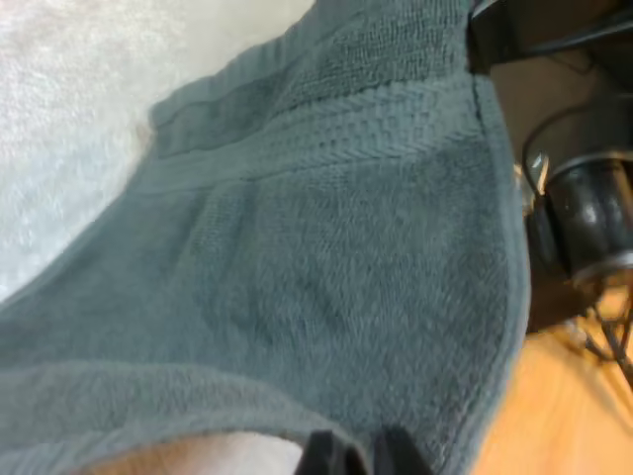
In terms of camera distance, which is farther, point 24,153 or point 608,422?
point 608,422

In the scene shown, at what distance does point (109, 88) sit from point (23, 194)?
0.095 m

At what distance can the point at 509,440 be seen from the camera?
0.453 meters

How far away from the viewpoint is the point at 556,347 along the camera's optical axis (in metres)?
0.511

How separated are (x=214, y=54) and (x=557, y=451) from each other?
0.402 m

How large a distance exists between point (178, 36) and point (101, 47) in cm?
5.9

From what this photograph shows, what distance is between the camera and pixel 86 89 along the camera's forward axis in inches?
15.50

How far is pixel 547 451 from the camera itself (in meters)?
0.466

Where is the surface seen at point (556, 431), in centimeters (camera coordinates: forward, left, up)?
(47.8, -18.0, -14.6)

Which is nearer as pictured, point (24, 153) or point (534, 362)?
point (24, 153)

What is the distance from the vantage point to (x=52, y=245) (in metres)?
0.349

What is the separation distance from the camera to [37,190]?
0.356m

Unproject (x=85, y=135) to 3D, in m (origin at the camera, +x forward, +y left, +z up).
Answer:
(0.383, 0.153, 0.071)

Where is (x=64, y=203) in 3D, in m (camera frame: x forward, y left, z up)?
(0.361, 0.156, 0.026)

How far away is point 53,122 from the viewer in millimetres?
375

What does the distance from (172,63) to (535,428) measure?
0.385 m

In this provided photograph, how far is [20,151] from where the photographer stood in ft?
1.178

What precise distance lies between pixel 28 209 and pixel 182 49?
0.166m

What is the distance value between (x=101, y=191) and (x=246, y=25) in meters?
0.192

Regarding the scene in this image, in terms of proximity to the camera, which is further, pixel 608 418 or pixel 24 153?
pixel 608 418

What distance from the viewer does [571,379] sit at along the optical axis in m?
0.507
